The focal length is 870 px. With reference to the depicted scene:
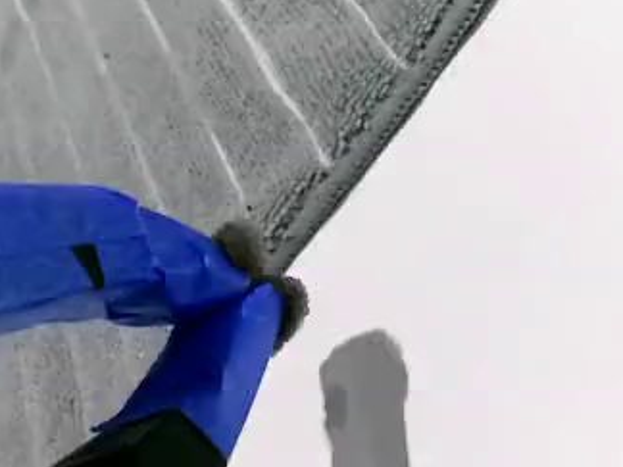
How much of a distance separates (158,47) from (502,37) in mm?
117

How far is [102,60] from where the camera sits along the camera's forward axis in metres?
0.260

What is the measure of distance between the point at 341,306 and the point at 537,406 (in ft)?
0.151

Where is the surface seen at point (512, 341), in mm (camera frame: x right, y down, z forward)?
(30, 16, 129)

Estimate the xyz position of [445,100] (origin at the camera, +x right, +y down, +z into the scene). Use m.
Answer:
(0.024, -0.023, 0.151)

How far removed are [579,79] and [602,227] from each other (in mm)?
24

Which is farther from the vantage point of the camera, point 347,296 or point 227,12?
point 227,12

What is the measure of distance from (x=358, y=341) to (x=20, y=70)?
20.9 cm

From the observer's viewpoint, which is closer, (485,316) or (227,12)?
(485,316)

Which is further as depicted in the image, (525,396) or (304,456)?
(304,456)

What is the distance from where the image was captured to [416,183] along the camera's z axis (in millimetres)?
152

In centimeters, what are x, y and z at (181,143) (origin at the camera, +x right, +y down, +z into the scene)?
(-3.2, -2.2, 21.2)

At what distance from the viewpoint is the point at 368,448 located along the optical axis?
14.6cm

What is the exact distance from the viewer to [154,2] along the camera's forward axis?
242mm

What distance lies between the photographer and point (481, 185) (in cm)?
14.0

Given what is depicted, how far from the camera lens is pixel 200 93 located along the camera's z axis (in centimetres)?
21.2

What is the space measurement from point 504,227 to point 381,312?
28 millimetres

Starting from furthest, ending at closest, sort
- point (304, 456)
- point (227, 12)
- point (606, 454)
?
point (227, 12) > point (304, 456) > point (606, 454)

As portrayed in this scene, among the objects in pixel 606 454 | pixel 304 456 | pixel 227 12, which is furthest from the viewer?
pixel 227 12

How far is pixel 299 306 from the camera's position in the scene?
0.165 meters

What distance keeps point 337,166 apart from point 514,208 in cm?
4.4

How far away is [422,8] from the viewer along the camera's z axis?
15.9 cm

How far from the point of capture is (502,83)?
0.142m
